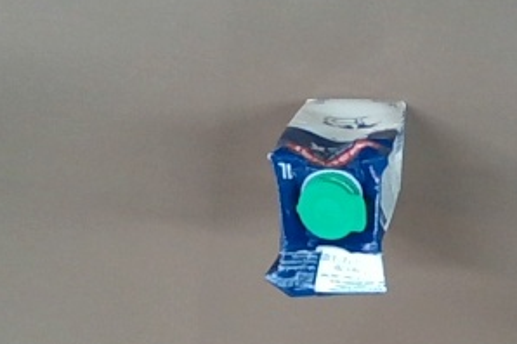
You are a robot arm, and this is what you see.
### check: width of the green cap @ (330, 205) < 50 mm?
Yes

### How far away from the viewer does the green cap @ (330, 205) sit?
330 mm

